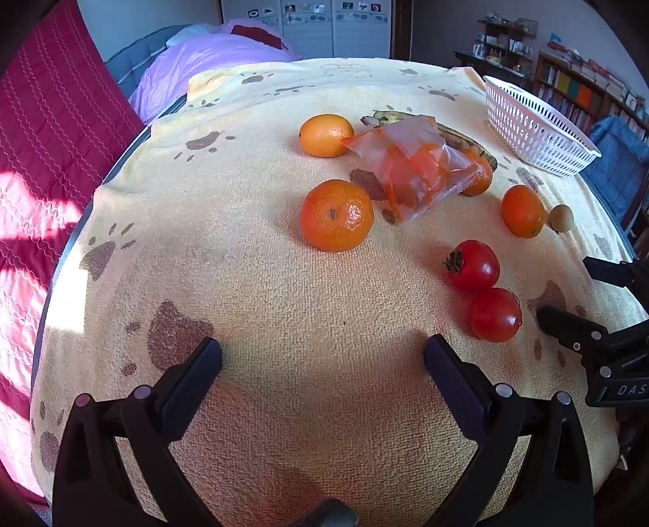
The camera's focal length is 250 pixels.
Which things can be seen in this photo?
Orange fruits, tomatoes, a plastic bag, a white basket, a paw-print cloth, black grippers, bookshelves
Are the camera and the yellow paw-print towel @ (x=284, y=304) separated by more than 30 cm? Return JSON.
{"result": false}
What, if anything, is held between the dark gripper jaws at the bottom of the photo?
The jaws are open and hold nothing.
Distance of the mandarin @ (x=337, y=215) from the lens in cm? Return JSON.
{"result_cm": 12.2}
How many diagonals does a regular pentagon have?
A regular pentagon has five diagonals.
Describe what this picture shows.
Orange fruits, red tomatoes, a clear plastic bag and a white basket sit on a pale yellow paw-print cloth, with open black grippers in front and a room with bookshelves behind.
